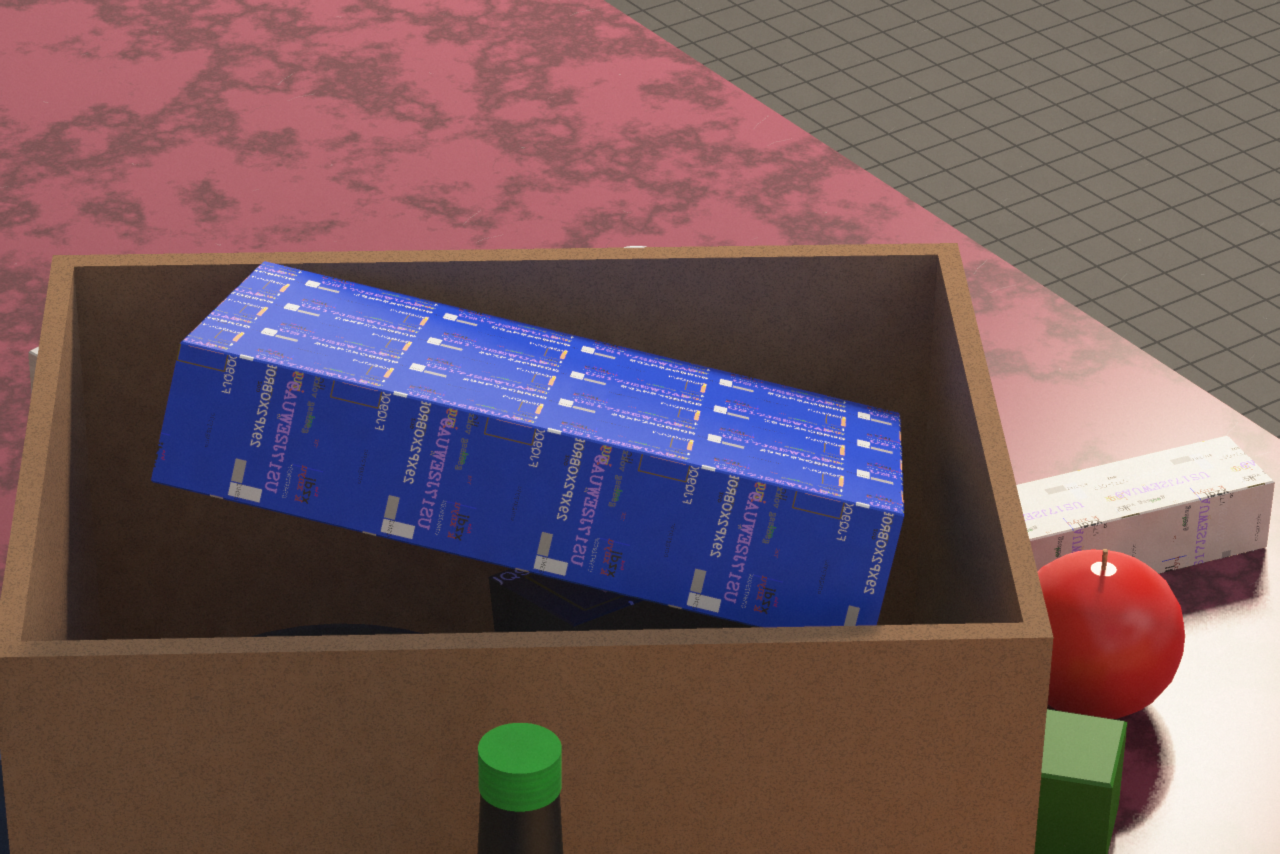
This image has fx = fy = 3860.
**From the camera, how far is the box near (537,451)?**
Approx. 4.9 feet

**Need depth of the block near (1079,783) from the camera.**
Approx. 5.5 feet

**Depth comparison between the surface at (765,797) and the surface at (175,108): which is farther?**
The surface at (175,108)

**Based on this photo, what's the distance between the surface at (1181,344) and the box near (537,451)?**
Approx. 6.0 feet

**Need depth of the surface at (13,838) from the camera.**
Approx. 4.9 feet

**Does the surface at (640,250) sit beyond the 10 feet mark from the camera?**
No

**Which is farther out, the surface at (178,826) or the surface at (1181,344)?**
The surface at (1181,344)

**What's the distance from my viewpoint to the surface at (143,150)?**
Approx. 7.3 feet

